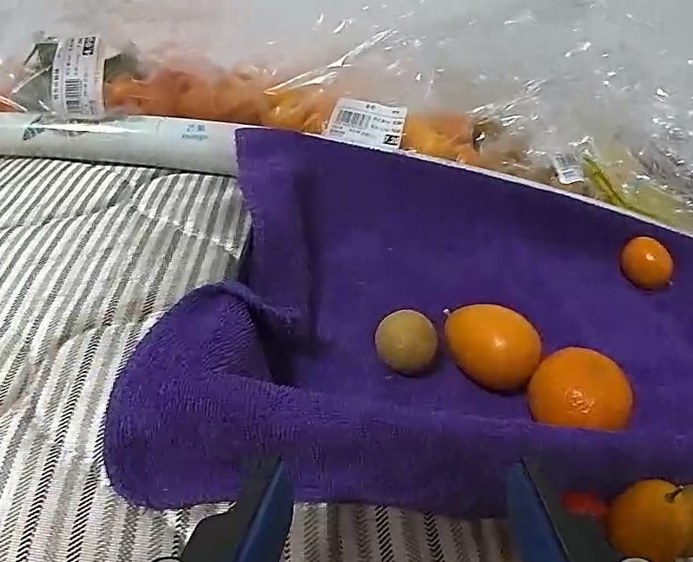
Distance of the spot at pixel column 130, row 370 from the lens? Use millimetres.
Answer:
Somewhere near 148 mm.
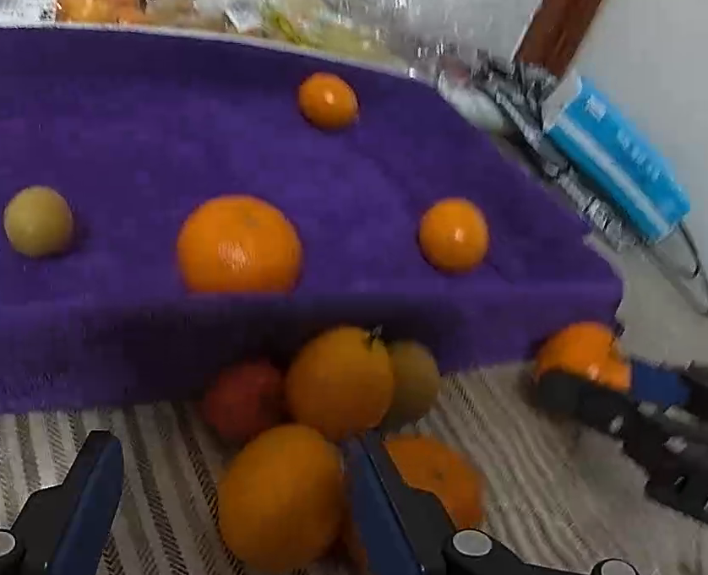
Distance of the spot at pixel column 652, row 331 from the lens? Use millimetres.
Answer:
Somewhere near 331 mm.
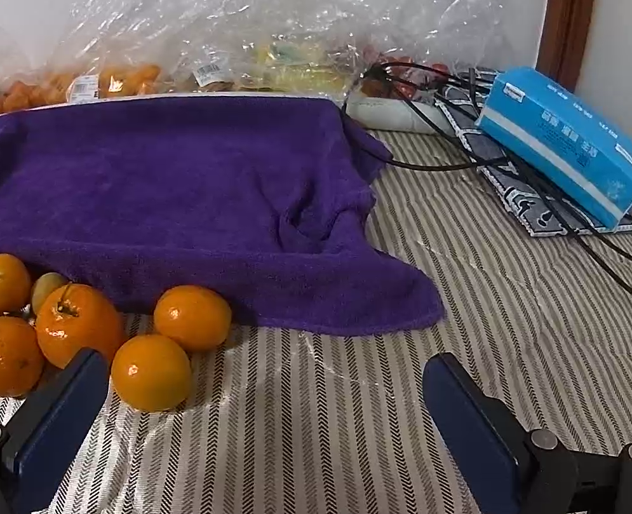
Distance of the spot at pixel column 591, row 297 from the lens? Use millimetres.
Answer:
Somewhere near 223 mm.
